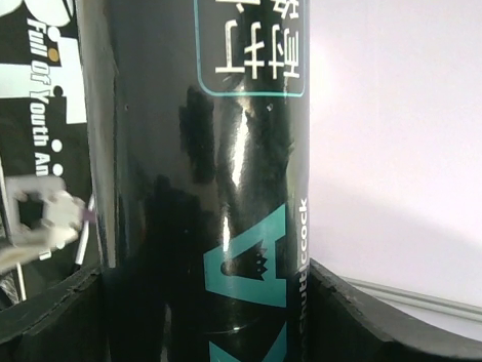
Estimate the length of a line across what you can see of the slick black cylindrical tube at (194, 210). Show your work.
Actual span ≈ 5.8 cm
Endpoints: (98, 210), (308, 210)
Span in the image = 308 - 98 = 210 px
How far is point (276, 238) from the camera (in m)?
0.103
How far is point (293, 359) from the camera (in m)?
0.113
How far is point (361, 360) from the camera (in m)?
0.091
